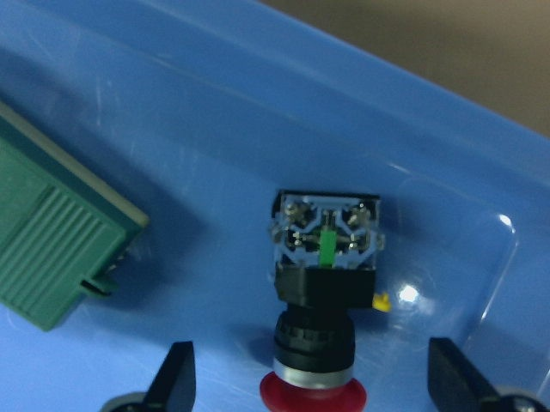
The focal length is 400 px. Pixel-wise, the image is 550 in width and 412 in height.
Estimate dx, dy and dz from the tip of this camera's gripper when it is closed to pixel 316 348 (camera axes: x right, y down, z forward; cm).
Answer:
(0.1, -1.0, -2.8)

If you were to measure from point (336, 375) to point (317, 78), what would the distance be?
98 mm

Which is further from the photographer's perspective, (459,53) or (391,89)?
(459,53)

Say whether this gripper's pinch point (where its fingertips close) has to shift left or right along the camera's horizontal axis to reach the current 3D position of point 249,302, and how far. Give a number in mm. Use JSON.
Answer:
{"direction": "left", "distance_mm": 24}

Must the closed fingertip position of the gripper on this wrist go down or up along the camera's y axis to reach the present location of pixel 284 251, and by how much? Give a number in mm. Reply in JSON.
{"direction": "up", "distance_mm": 43}

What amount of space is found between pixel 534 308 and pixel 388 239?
0.060 metres

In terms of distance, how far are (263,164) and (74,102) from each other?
0.237 feet

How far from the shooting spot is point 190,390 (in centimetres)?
14.2

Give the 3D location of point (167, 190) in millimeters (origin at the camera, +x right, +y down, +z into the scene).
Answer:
(-42, -7, 152)

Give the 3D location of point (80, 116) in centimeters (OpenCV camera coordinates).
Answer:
(-7.2, -3.3, 14.5)

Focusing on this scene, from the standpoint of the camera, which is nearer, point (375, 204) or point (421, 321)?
point (375, 204)

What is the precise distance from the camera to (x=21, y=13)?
0.139 m

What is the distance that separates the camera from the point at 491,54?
0.157 meters

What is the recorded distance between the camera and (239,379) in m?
0.164

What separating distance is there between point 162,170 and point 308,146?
0.185 ft

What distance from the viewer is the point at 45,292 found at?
0.125 metres

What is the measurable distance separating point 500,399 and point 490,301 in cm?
6.5

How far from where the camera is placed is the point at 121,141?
0.485 ft

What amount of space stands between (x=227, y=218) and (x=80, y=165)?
2.23 inches

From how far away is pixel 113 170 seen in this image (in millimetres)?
149

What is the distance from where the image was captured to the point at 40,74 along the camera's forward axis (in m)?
0.142

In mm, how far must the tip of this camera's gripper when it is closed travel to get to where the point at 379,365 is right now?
33

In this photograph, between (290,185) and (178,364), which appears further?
(290,185)

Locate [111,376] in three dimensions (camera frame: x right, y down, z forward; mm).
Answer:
(-66, 67, 159)

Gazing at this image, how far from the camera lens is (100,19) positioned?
5.35 inches
